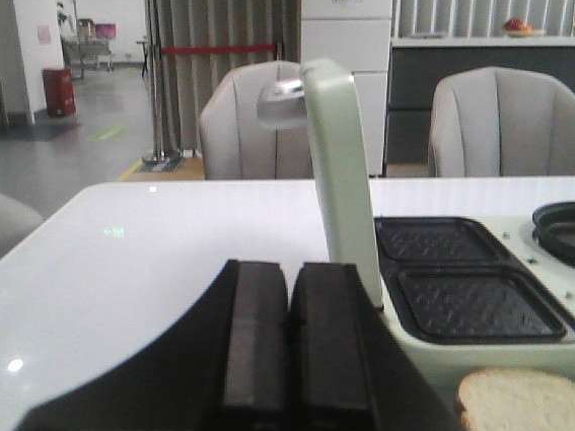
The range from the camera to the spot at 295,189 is 0.895 m.
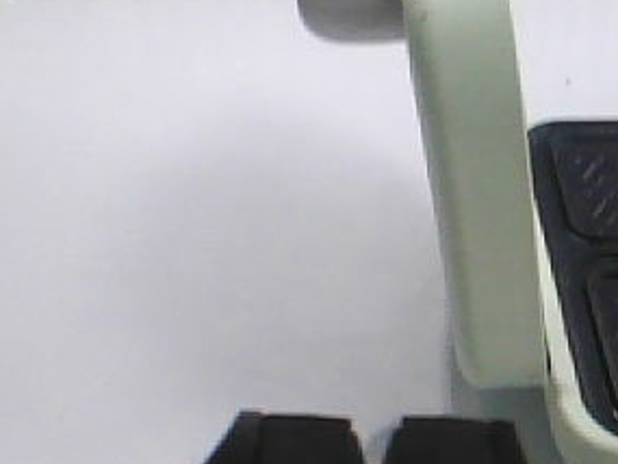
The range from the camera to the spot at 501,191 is 0.324 m.
